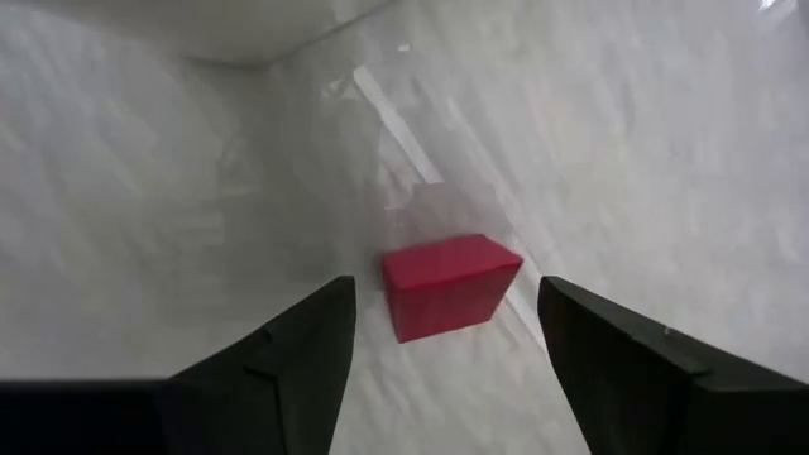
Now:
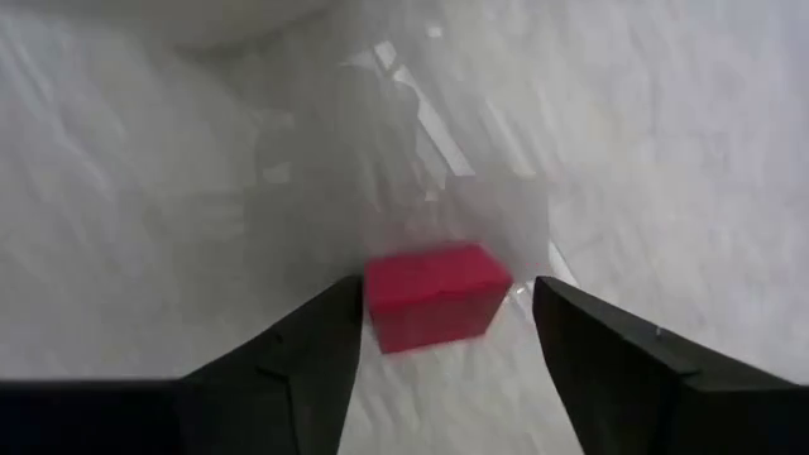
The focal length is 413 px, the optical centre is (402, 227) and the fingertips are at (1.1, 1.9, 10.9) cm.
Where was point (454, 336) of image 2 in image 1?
[464, 320]
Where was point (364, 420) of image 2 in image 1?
[381, 405]
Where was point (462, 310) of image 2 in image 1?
[474, 292]
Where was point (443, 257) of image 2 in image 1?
[451, 247]
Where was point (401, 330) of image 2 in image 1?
[418, 313]
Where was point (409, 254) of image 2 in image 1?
[419, 245]
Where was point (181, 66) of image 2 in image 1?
[198, 81]
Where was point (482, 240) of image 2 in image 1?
[486, 230]
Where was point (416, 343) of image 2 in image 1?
[430, 327]
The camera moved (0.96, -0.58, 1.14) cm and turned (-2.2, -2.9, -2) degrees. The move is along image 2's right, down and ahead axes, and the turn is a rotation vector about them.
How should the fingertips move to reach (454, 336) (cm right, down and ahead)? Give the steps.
Match in image 1: (464, 320)
Lens distortion: small
Without the rotation = (464, 320) rotated by (2.2, 2.9, 2) degrees = (482, 307)
Disparity in y = 307 - 336 = -29 px
Pixels from centre = 307 - 227 = 80 px
Depth = (focal length * move down - pixels from centre * move ahead) / disparity = (413 * (-0.58) - 80 * 1.14) / (-29) = (-239.54 - 91.2) / (-29) = -330.74 / (-29) = 11.4 cm
Right of the camera = (x - centre x) * depth / focal length = (454 - 402) * 11.4 / 413 = 1.4 cm
Down from the camera = (y - centre y) * depth / focal length = (336 - 227) * 11.4 / 413 = 3.0 cm
Offset = (right, down, depth) - fingertips = (1.4, 3.0, 11.4) - (1.1, 1.9, 10.9) = (0.3, 1.1, 0.5) cm
Between the fingers? maybe
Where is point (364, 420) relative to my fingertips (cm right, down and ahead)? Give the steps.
Match in image 1: (381, 405)
Lens distortion: small
Without the rotation = (381, 405) rotated by (2.2, 2.9, 2) degrees = (396, 386)
Disparity in y = 386 - 420 = -34 px
Pixels from centre = 386 - 227 = 159 px
Depth = (focal length * move down - pixels from centre * move ahead) / disparity = (413 * (-0.58) - 159 * 1.14) / (-34) = (-239.54 - 181.26) / (-34) = -420.8 / (-34) = 12.4 cm
Right of the camera = (x - centre x) * depth / focal length = (364 - 402) * 12.4 / 413 = -1.1 cm
Down from the camera = (y - centre y) * depth / focal length = (420 - 227) * 12.4 / 413 = 5.8 cm
Offset = (right, down, depth) - fingertips = (-1.1, 5.8, 12.4) - (1.1, 1.9, 10.9) = (-2.2, 3.9, 1.5) cm
Between the fingers? no
